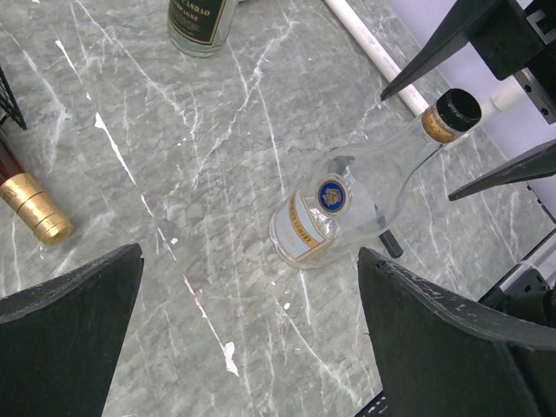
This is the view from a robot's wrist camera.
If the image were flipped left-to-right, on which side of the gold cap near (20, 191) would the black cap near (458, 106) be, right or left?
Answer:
left
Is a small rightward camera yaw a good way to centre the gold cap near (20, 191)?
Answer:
no
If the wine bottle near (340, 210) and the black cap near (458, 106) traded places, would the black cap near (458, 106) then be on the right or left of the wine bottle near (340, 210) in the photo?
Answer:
left
